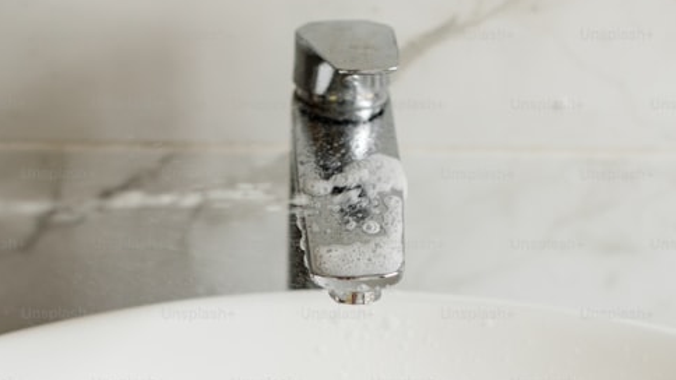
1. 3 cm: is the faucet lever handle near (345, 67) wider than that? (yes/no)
yes
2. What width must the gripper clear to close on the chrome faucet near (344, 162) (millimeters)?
49 mm
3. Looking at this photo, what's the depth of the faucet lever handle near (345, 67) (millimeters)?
903 mm
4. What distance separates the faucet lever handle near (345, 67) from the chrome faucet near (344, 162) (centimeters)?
4.4 cm
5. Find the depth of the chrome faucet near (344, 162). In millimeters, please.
916 mm
